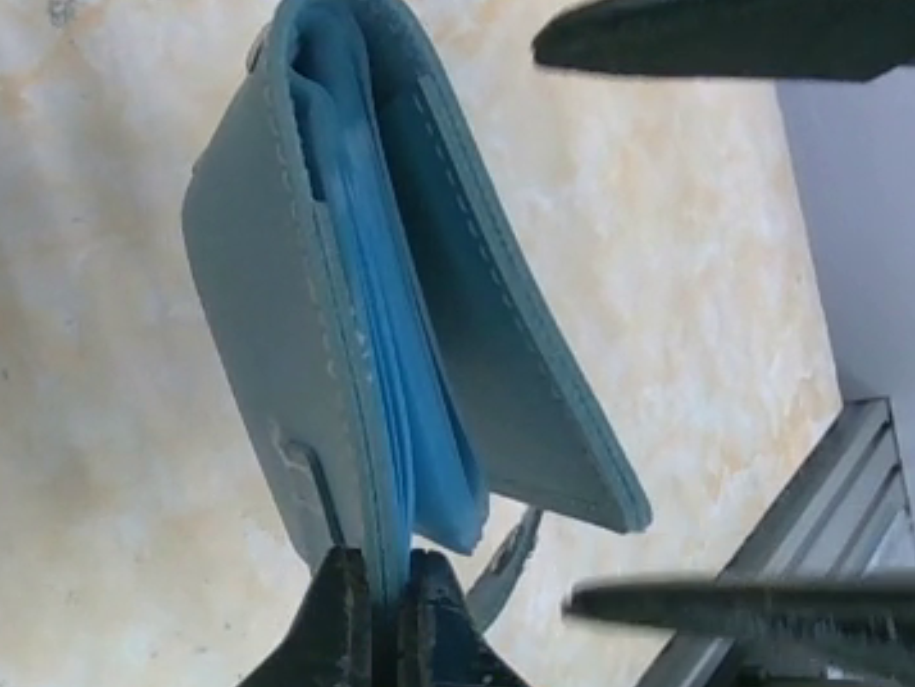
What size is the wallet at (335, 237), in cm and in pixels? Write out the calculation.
Real size ≈ 6.0 cm
Edges: (250, 58), (478, 540)
Size in pixels = √((478 − 250)² + (540 − 58)²) = 533 px
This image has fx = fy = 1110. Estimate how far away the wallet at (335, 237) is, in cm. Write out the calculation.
Distance from the camera = focal length × real size ÷ size in pixels = 1110 × 6.0 ÷ 533 = 12.5 cm
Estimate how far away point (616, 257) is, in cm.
43.5
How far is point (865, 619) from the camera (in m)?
0.137
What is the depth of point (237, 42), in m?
0.282
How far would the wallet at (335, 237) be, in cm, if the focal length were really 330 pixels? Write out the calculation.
Distance from the camera = focal length × real size ÷ size in pixels = 330 × 6.0 ÷ 533 = 3.7 cm
